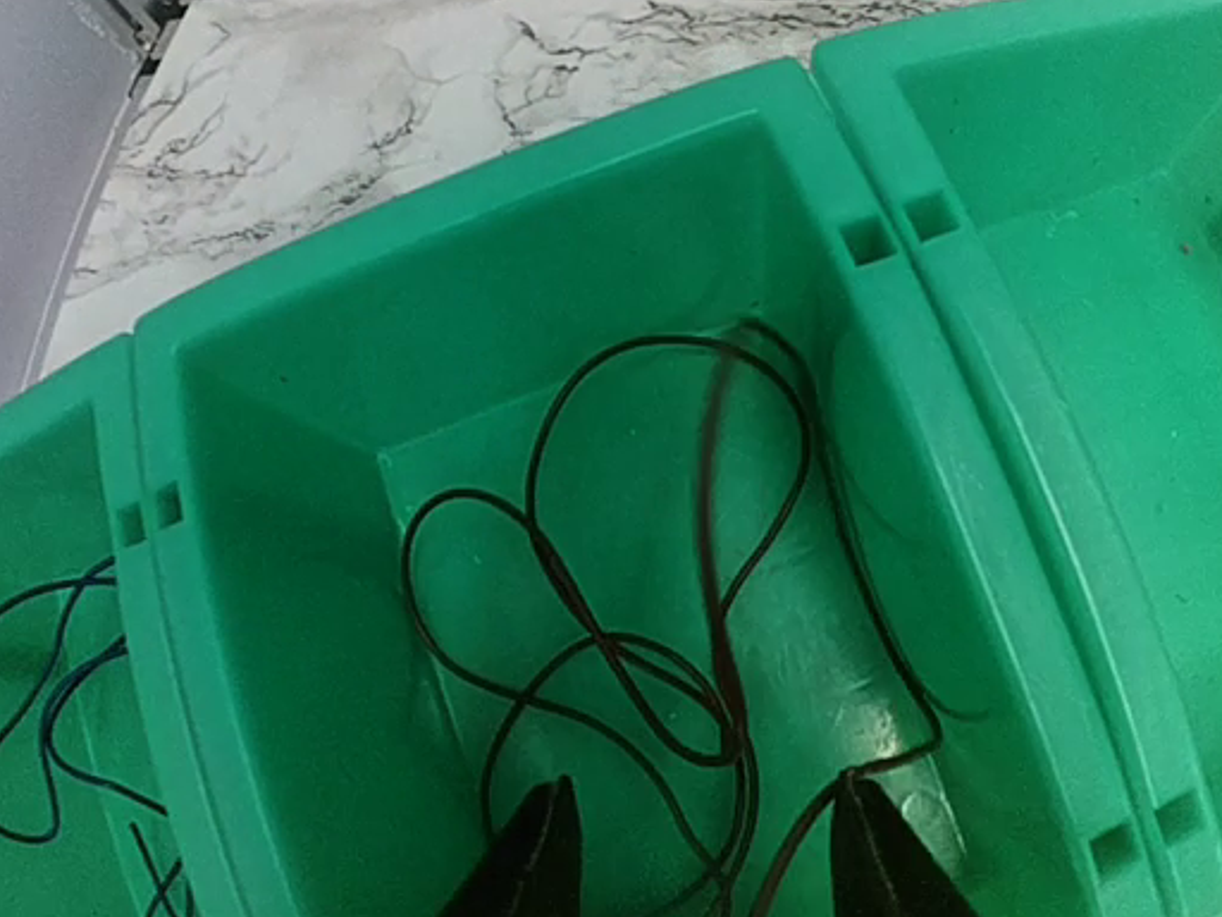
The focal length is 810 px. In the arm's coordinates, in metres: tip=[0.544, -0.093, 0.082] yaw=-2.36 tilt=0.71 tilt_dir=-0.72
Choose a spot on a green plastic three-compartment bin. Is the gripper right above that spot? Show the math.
Green plastic three-compartment bin: pixel (1099, 247)
Where the gripper would land: (728, 742)
Offset right in the picture ≈ 0.099 m
Offset up in the picture ≈ 0.112 m
Picture right, in the arm's axes = (cos(yaw), sin(yaw)) = (cos(-2.36), sin(-2.36)) = (-0.710, -0.704)
Picture up, in the arm's axes = (-sin(yaw), cos(yaw)) = (0.704, -0.710)
Move = offset right × picture right + offset up × picture up = 0.099 × (-0.710, -0.704) + 0.112 × (0.704, -0.710) = (0.009, -0.149) m
New position = tip + move = (0.544, -0.093) + (0.009, -0.149) = (0.553, -0.242) m
Distance to move = √(0.009² + (-0.149)²) = 0.149 m
Lined up (within 0.02 m)? 0.149 ≥ 0.02, so no
